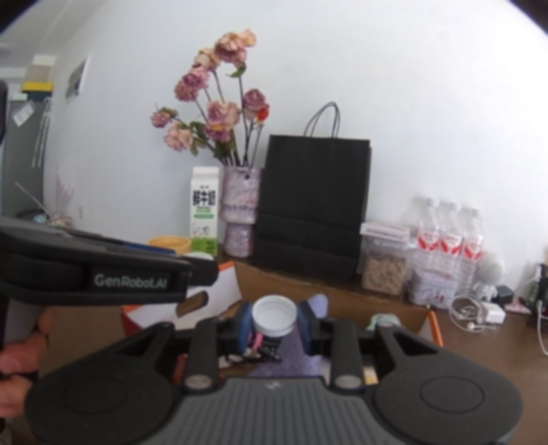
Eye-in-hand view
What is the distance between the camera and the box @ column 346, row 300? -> around 0.35m
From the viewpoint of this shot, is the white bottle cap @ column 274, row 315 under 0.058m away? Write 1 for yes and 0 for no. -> 0
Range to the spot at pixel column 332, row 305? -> around 0.36m
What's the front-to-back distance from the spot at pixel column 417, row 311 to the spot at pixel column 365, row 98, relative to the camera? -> around 0.25m
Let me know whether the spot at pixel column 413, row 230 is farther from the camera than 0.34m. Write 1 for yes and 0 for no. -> 1
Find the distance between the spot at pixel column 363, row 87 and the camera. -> around 0.55m
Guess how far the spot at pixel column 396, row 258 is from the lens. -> around 0.50m
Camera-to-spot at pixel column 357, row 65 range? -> around 0.53m
